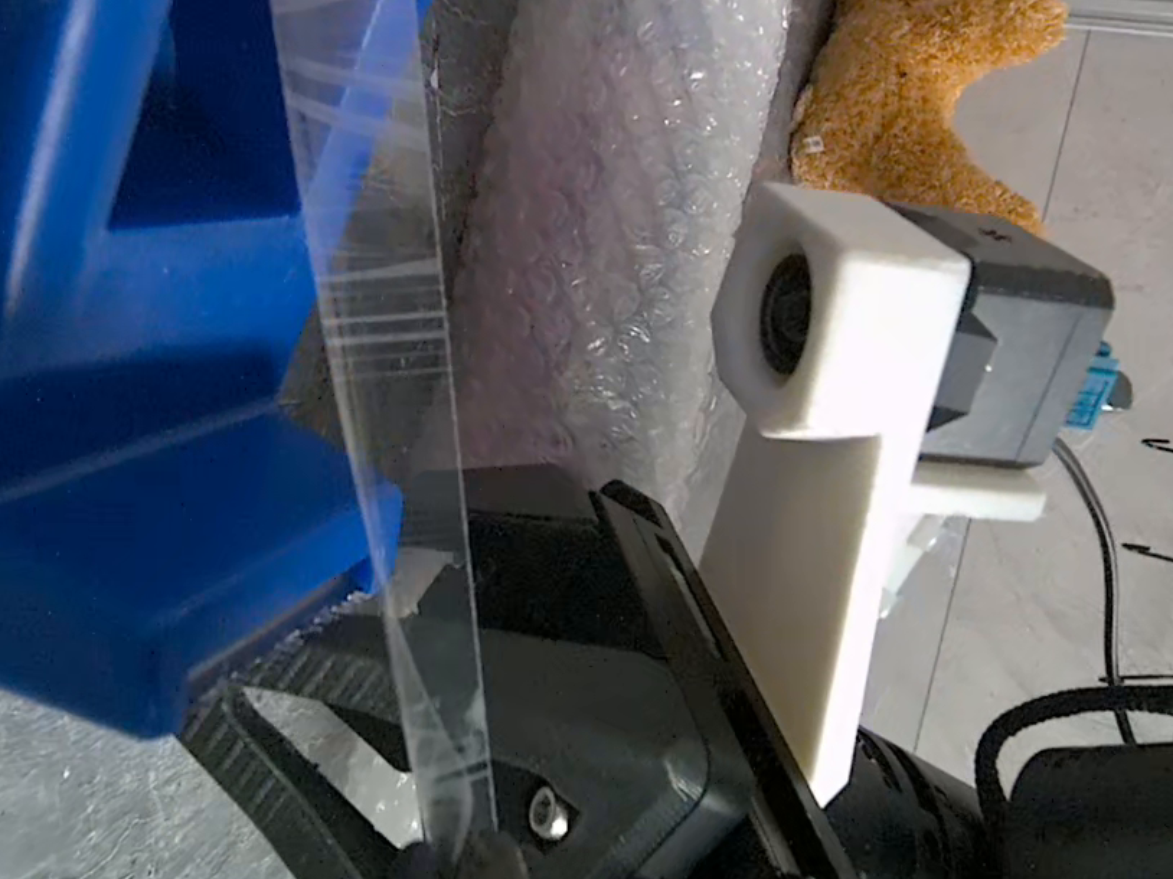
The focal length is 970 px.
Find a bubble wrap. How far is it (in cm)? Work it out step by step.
Pixel: (646, 46)
Endpoints: (506, 68), (768, 112)
Apparent span = √((768 − 506)² + (112 − 68)²) = 266 px
True span ≈ 7.1 cm
Distance from the camera = focal length × true span ÷ apparent span = 970 × 7.1 ÷ 266 = 25.9 cm
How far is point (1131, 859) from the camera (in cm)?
16.3
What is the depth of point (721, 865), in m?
0.144
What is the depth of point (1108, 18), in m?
0.854
